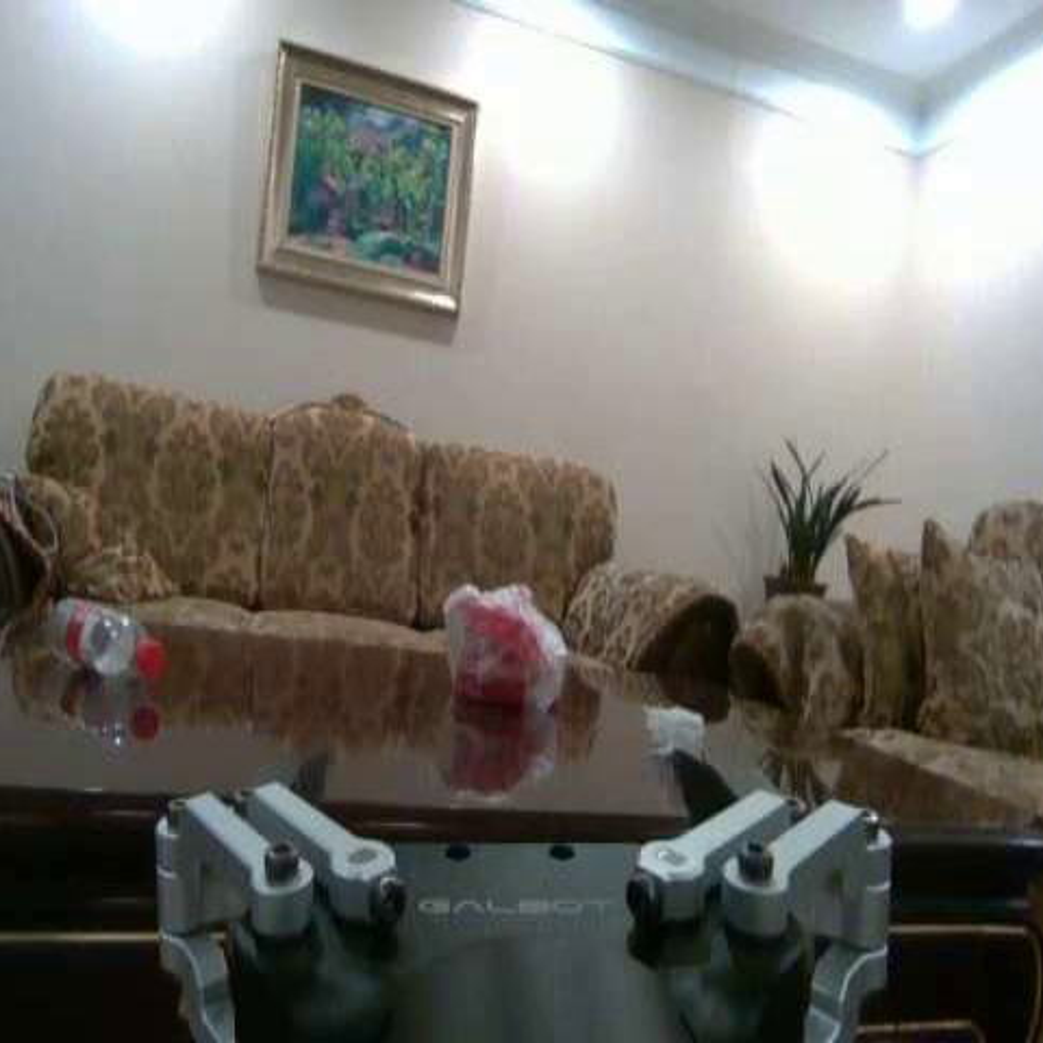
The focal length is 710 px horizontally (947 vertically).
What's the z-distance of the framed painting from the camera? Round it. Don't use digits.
Nine feet.
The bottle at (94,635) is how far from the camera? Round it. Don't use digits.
Three feet.
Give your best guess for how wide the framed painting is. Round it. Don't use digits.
Three feet.
